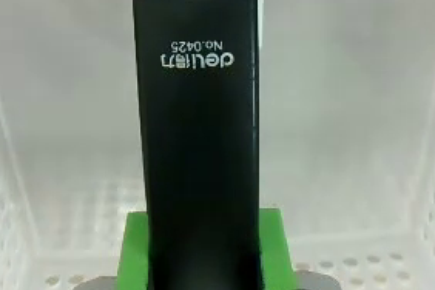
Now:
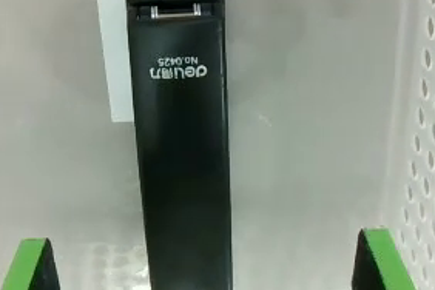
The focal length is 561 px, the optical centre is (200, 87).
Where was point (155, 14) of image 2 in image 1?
moved
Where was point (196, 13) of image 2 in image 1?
moved
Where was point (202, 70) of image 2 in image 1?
moved
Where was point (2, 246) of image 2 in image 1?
[41, 178]
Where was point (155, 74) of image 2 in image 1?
moved
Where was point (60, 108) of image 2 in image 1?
[116, 36]
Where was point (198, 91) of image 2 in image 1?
moved
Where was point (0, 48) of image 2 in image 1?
out of view
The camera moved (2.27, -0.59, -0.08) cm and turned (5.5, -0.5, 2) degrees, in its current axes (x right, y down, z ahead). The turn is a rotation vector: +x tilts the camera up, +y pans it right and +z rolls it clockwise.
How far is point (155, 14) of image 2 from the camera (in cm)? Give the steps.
Same point in image 1: it moved, so can't triangulate
Depth ≈ 15.5 cm
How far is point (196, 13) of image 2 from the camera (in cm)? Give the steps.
Same point in image 1: it moved, so can't triangulate
Depth ≈ 15.6 cm
